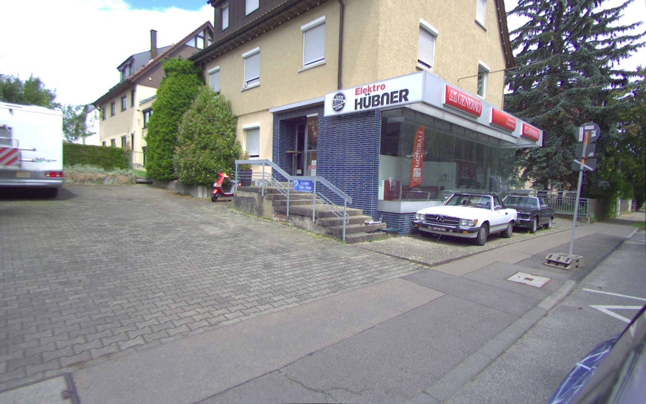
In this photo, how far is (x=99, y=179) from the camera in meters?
15.9

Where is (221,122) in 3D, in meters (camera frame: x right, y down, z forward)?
(-4.08, -3.05, 13.99)

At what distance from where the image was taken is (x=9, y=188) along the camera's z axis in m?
9.81

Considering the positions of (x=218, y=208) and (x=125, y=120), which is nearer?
(x=218, y=208)

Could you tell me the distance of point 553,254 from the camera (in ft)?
22.7

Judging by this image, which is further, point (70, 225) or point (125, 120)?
point (125, 120)

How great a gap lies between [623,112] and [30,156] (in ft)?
88.6

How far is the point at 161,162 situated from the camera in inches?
609

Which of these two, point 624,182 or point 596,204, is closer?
point 596,204

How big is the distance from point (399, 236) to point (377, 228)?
2.14ft

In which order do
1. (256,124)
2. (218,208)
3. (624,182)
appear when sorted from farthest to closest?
(624,182)
(256,124)
(218,208)

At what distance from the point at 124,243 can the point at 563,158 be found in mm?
22914

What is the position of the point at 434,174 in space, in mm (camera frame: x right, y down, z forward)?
(4149, -813, 11994)

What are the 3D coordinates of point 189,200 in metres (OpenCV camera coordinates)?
(-4.80, 0.09, 12.42)

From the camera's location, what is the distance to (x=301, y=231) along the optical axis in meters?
8.59

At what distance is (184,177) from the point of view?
13.6 m

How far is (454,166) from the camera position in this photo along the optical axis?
11854mm

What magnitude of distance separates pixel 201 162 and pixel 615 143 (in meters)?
23.7

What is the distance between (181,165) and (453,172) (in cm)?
1066

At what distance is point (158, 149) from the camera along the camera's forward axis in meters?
15.6

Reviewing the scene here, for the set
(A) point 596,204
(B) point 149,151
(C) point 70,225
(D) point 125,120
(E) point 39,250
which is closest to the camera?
(E) point 39,250

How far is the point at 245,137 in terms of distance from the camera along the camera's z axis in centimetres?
1461

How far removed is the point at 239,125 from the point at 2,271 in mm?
11115
